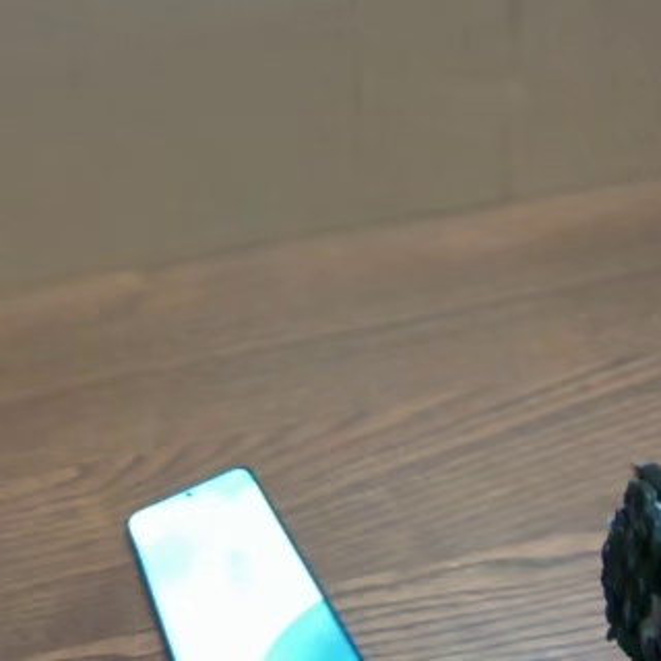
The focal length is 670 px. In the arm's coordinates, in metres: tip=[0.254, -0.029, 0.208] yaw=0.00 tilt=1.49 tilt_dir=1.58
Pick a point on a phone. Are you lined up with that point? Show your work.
Phone: pixel (230, 569)
Going straight down, the gripper lands: below the image
Gap right in the image ≈ -0.055 m
Gap up in the image ≈ 0.151 m
Image right, in the arm's axes = (cos(yaw), sin(yaw)) = (cos(0.00), sin(0.00)) = (1.000, 0.000)
Image up, in the arm's axes = (-sin(yaw), cos(yaw)) = (0.000, 1.000)
Move = gap right × image right + gap up × image up = -0.055 × (1.000, 0.000) + 0.151 × (0.000, 1.000) = (-0.055, 0.151) m
Target = tip + move = (0.254, -0.029) + (-0.055, 0.151) = (0.199, 0.122) m
Length of the move = √((-0.055)² + 0.151²) = 0.161 m
Lined up (within 0.02 m)? 0.161 ≥ 0.02, so no
